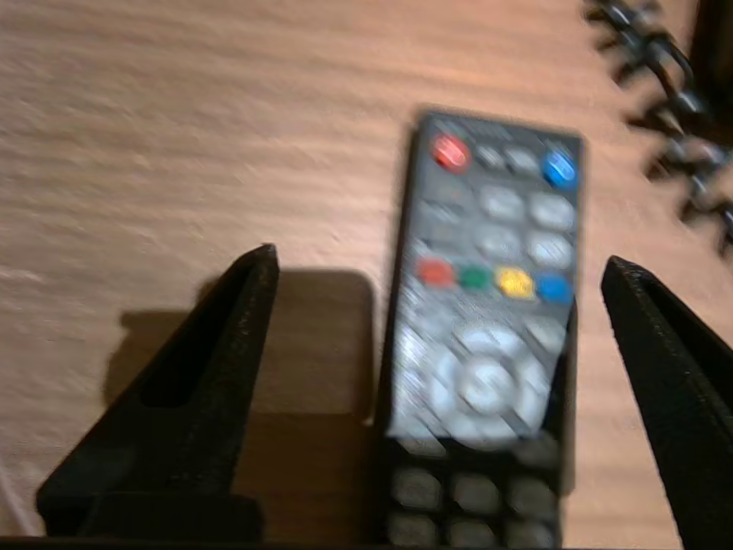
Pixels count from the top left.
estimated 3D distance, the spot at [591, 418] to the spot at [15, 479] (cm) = 14.7
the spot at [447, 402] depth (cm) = 11.4
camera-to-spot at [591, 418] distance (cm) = 12.8
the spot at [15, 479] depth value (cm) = 12.9
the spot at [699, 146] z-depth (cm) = 14.1
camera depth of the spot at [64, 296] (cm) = 13.5
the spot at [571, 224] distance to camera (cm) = 12.3
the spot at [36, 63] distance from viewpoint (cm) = 14.2
